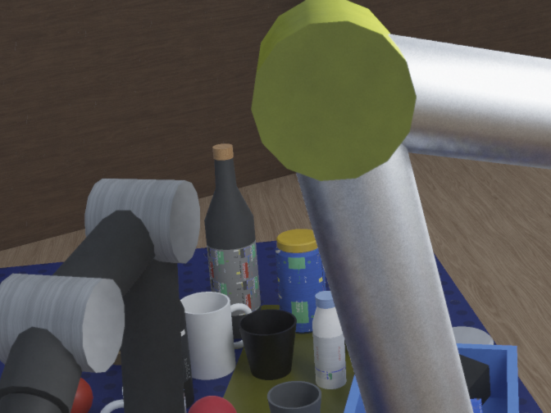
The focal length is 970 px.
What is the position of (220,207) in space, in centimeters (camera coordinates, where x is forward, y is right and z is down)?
(145.3, -8.2, 0.2)

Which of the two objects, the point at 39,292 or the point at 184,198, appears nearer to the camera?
the point at 39,292

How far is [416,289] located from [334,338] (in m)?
0.621

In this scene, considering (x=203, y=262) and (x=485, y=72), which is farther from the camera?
(x=203, y=262)

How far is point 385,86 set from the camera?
0.641 m

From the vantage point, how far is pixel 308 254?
1467 mm

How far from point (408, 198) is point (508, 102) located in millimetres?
100

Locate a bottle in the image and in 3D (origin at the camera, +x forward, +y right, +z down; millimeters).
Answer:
(328, 344), at (1325, 72, 188)

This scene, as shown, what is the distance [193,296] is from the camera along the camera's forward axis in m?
1.427

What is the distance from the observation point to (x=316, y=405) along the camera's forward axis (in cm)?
116.9

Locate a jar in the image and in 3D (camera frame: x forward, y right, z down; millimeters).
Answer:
[299,275], at (1473, 37, 105)

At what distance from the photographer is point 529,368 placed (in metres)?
2.693

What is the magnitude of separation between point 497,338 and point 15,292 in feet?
7.702

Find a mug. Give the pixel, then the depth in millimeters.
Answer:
[211, 333], 1373 millimeters

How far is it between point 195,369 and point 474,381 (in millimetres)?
414

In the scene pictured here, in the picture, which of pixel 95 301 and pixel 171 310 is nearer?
pixel 95 301

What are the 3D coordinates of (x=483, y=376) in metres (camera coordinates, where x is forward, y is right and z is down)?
(1.200, 0.256, 0.209)

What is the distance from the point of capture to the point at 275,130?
2.138ft

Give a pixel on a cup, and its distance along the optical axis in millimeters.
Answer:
(269,348), 1356 millimeters

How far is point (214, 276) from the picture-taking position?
149.0 cm

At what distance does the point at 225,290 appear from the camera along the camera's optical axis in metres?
1.486
